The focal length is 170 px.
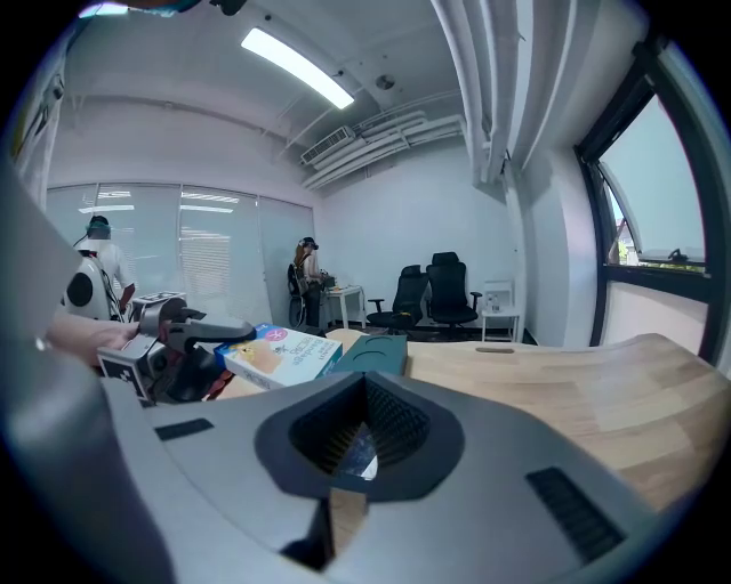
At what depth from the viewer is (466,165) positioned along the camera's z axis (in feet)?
6.231

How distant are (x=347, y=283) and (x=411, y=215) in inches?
64.43

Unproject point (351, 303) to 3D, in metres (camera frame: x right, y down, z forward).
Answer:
(-0.276, 0.294, 3.221)

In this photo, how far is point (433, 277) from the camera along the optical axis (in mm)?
2197

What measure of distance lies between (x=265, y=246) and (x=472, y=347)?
114.28 inches

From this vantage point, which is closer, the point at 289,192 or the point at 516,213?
the point at 516,213

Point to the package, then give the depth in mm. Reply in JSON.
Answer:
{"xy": [280, 354], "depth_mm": 169}

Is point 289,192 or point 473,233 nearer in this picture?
point 473,233

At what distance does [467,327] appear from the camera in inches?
86.18

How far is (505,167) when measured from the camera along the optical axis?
1.270m

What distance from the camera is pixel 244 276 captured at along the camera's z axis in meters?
2.218

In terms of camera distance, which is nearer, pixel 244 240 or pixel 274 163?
pixel 244 240

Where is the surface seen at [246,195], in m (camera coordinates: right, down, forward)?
(-1.850, -1.437, 2.167)

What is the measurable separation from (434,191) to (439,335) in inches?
82.11

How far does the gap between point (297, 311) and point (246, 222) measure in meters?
1.594

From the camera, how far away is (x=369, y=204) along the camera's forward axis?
9.104ft

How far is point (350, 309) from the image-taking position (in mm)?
3250

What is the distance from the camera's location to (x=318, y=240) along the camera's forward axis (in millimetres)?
3429
